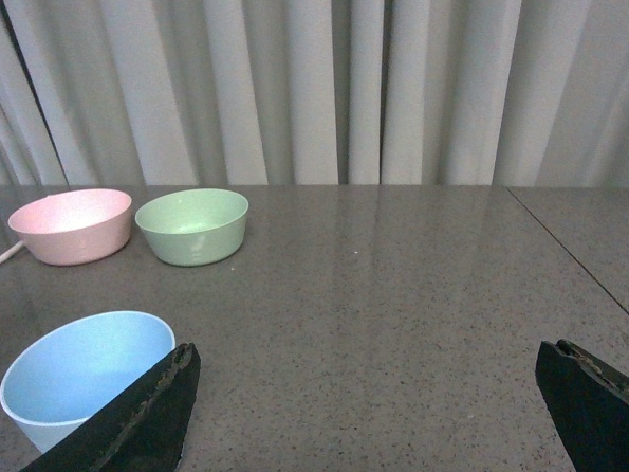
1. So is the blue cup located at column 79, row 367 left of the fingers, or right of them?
Left.
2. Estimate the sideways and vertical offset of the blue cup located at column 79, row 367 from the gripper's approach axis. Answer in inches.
Left: 5.9 inches / down: 4.2 inches.
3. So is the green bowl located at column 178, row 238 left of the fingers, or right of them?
Left.
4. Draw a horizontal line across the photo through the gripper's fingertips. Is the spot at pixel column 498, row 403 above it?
No.
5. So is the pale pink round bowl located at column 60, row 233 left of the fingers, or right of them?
Left.
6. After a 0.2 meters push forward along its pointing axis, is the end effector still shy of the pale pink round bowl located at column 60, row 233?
Yes.
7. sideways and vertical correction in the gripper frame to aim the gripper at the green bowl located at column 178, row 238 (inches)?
Left: 5.9 inches / down: 4.7 inches.
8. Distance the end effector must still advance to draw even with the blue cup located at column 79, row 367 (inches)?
4.0 inches.
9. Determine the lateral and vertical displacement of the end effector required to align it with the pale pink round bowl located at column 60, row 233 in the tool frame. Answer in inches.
Left: 10.5 inches / down: 4.5 inches.
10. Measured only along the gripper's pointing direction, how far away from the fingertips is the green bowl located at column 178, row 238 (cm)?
28.4 centimeters.
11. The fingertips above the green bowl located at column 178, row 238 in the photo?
No.
